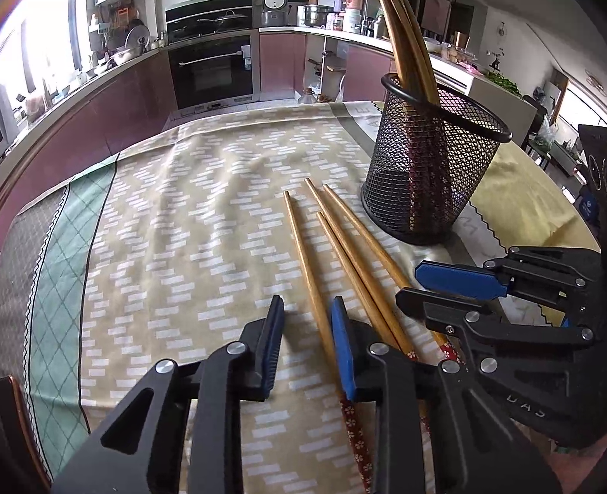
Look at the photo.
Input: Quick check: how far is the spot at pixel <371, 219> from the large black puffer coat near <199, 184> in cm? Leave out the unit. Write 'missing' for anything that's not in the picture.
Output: missing
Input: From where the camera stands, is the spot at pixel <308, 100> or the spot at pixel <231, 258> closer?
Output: spot at pixel <231, 258>
